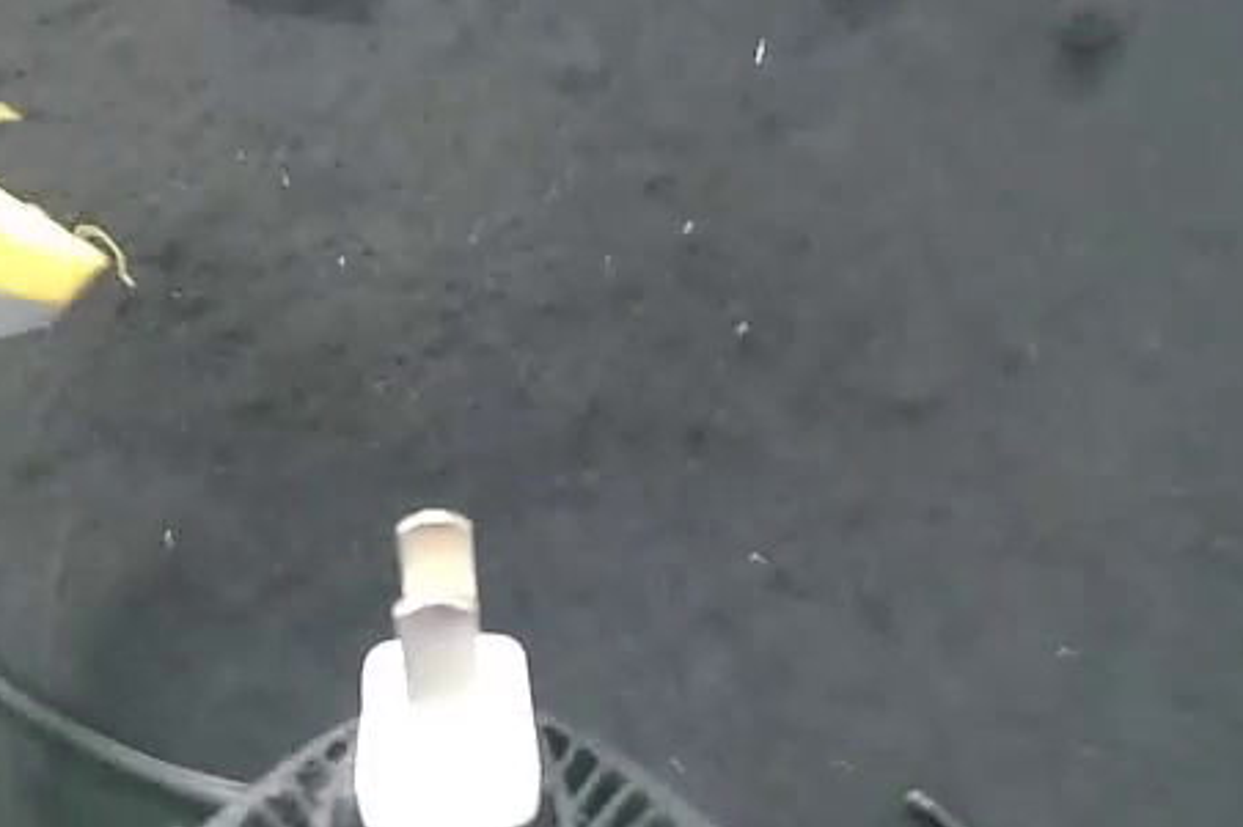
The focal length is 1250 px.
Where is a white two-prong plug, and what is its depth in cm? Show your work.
Position in the image: (435, 729)
Edges: (354, 788), (540, 763)
Size in the image = √((540 − 354)² + (788 − 763)²) = 188 px
Real size ≈ 1.7 cm
Distance = focal length × real size / size in the image = 1250 × 1.7 / 188 = 11.3 cm
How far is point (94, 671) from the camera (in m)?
0.21
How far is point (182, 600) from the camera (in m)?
0.21
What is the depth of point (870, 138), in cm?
24.9
